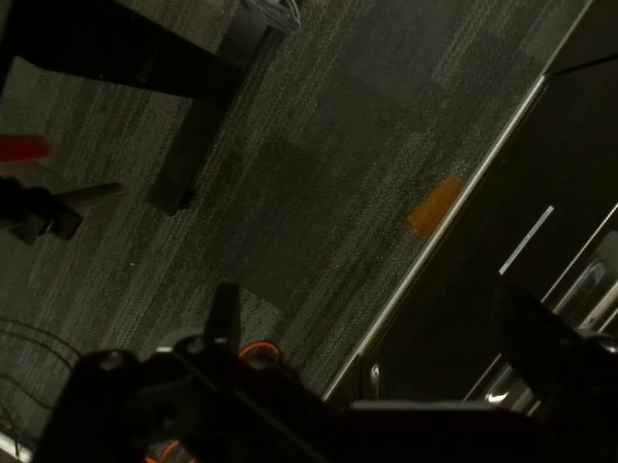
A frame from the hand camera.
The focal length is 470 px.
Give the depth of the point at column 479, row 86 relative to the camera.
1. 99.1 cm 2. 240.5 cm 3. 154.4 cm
1
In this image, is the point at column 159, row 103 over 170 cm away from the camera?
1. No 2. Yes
1
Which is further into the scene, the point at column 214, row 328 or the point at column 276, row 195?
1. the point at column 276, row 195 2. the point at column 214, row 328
1
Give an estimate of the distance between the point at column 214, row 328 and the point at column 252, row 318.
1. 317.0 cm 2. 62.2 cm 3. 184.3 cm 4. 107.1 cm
4
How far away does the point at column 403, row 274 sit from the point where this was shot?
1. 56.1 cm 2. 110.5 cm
2
